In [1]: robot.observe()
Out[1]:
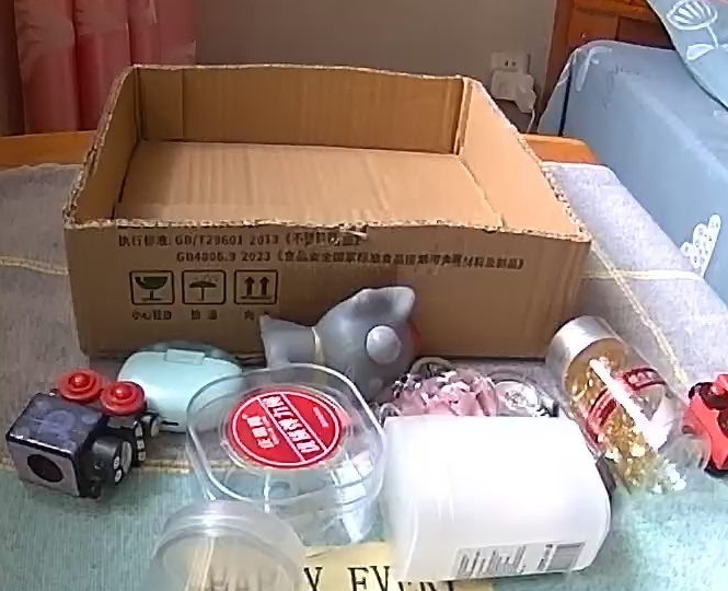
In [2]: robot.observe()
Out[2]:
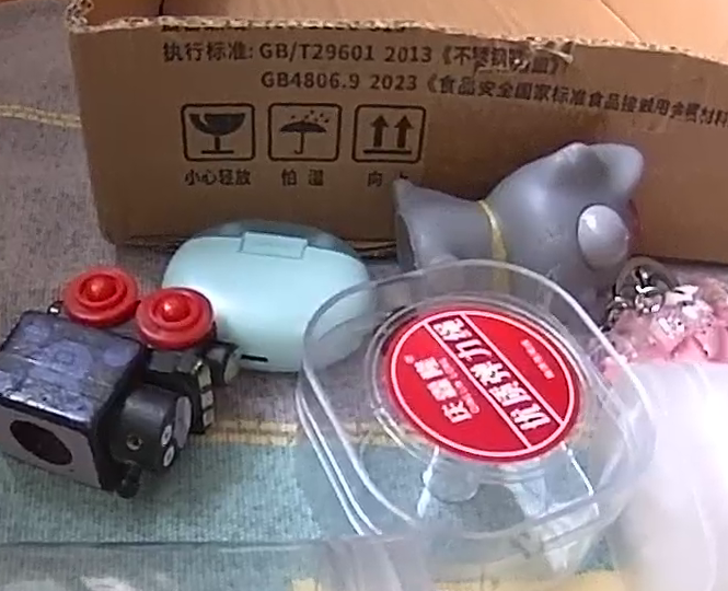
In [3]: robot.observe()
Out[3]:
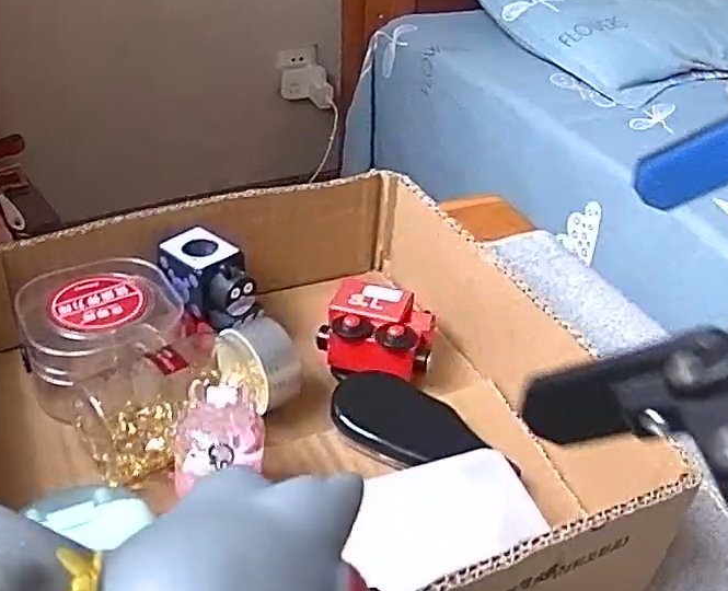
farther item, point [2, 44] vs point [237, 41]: point [237, 41]
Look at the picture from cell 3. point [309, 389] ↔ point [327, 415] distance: 0.020 metres
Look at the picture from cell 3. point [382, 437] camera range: 0.332 metres
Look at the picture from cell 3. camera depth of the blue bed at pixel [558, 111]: 1.046 metres
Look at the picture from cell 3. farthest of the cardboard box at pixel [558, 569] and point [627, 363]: the cardboard box at pixel [558, 569]
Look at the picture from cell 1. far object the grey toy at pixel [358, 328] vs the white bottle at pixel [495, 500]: the grey toy
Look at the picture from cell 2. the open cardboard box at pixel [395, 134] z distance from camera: 0.232 metres
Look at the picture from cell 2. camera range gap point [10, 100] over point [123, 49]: 0.104 metres
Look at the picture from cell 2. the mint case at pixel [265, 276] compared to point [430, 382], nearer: point [430, 382]
